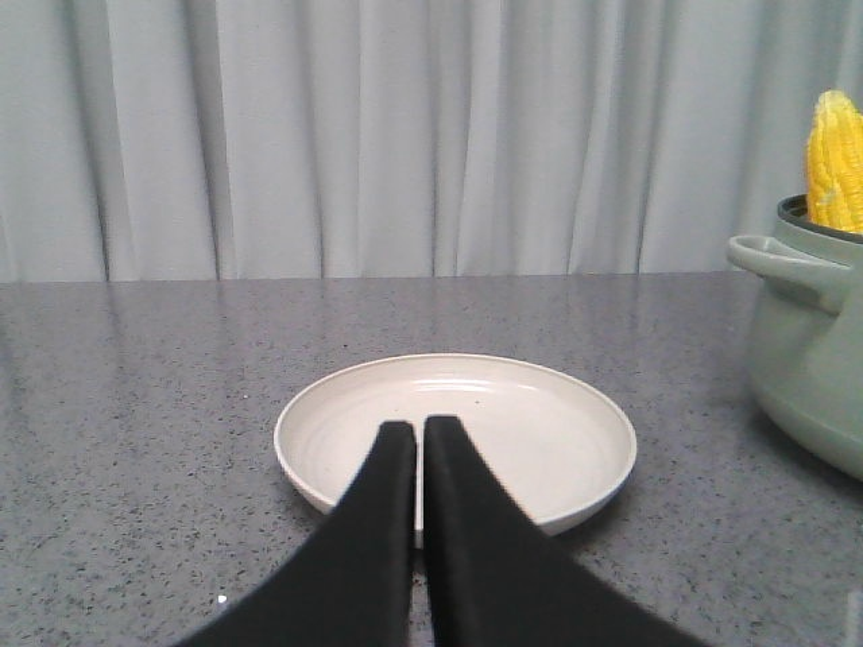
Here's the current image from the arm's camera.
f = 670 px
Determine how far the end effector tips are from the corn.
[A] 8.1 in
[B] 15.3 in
B
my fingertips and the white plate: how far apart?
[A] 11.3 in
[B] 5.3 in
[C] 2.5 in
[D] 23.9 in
A
